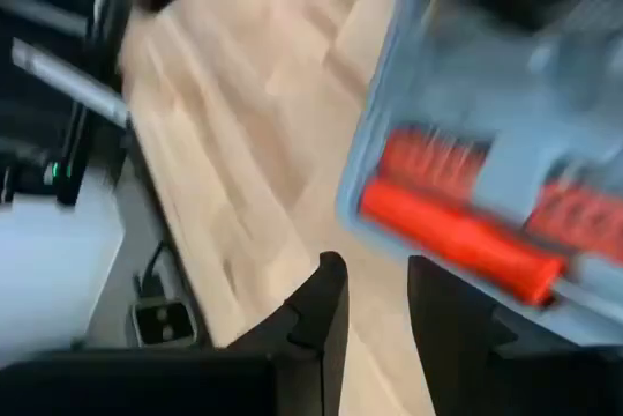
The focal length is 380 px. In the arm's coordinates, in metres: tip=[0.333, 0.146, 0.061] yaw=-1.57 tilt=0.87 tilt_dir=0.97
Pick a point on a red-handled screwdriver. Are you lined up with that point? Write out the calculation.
Red-handled screwdriver: pixel (463, 236)
Going straight down, the gripper lands at: (488, 263)
Offset right in the image ≈ 0.005 m (measured parallel to the ground, though from here the point appears left of the landing spot)
Offset up in the image ≈ 0.011 m
Image right, in the arm's axes = (cos(yaw), sin(yaw)) = (cos(-1.57), sin(-1.57)) = (0.001, -1.000)
Image up, in the arm's axes = (-sin(yaw), cos(yaw)) = (1.000, 0.001)
Move = offset right × image right + offset up × image up = 0.005 × (0.001, -1.000) + 0.011 × (1.000, 0.001) = (0.011, -0.005) m
Goal = tip + move = (0.333, 0.146) + (0.011, -0.005) = (0.344, 0.141) m
Length of the move = √(0.011² + (-0.005)²) = 0.012 m
Lined up (within 0.02 m)? 0.012 < 0.02, so yes
